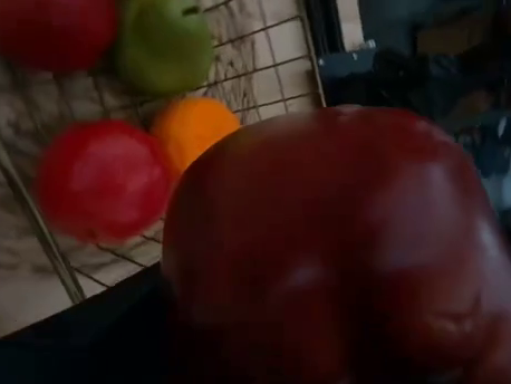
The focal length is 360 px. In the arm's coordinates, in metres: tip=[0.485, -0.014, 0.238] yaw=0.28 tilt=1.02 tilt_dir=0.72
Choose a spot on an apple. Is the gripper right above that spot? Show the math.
Apple: at (346, 257)
Where the gripper would land: (22, 238)
Error right in the picture ≈ -0.040 m, ignoring height (the point only appears right of the landing spot because of the viewpoint)
Error up in the picture ≈ 0.008 m, ignoring height (the point only appears below the landing spot because of the viewpoint)
Picture right, in the arm's axes = (cos(yaw), sin(yaw)) = (cos(0.28), sin(0.28)) = (0.961, 0.276)
Picture up, in the arm's axes = (-sin(yaw), cos(yaw)) = (-0.276, 0.961)
Move = error right × picture right + error up × picture up = -0.040 × (0.961, 0.276) + 0.008 × (-0.276, 0.961) = (-0.041, -0.003) m
New position = tip + move = (0.485, -0.014) + (-0.041, -0.003) = (0.444, -0.017) m
Distance to move = √((-0.041)² + (-0.003)²) = 0.041 m
Lined up (within 0.02 m)? 0.041 ≥ 0.02, so no
